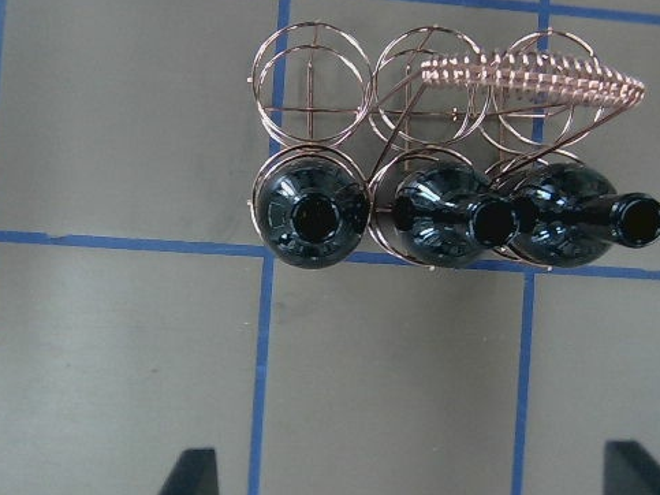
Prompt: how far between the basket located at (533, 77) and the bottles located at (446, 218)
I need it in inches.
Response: 5.5

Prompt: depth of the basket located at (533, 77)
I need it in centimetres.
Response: 24.3

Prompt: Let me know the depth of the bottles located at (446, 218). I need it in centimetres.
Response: 37.4

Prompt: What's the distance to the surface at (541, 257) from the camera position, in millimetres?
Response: 419

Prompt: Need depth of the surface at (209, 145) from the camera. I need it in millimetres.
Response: 559

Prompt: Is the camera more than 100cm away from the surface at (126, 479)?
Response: No.

